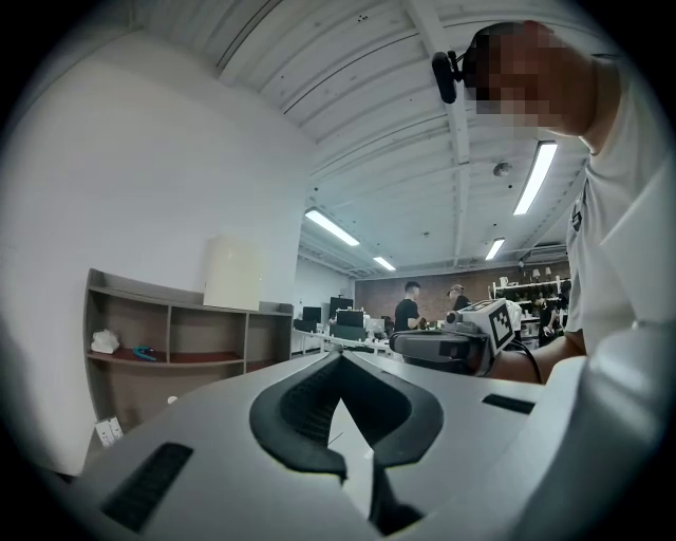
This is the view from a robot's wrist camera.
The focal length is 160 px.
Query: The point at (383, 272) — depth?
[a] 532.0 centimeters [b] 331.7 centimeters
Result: [a] 532.0 centimeters
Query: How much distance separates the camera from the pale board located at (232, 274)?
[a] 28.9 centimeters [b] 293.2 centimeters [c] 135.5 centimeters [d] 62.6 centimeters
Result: [d] 62.6 centimeters
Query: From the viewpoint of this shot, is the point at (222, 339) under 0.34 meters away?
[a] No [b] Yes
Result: [a] No
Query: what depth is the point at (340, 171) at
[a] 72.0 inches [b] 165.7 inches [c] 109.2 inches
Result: [a] 72.0 inches
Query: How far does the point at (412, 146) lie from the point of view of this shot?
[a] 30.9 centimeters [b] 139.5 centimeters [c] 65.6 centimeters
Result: [b] 139.5 centimeters
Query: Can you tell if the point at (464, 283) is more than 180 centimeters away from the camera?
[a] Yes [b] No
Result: [a] Yes
